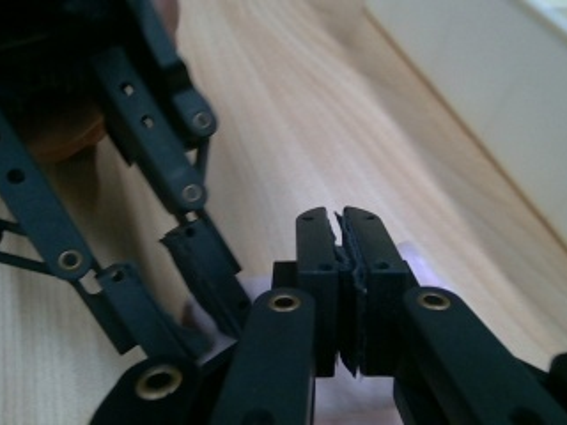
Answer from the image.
Q1. What's the camera depth reading for point (472, 177) in cm?
A1. 20 centimetres

Q2. What's the camera depth reading for point (167, 227) in cm?
A2. 17 centimetres

Q3. What's the camera depth reading for point (103, 66) in cm?
A3. 11 centimetres

Q4. What's the camera depth reading for point (277, 163) in cm?
A4. 20 centimetres

Q5. What's the camera depth reading for point (126, 399) in cm?
A5. 5 centimetres

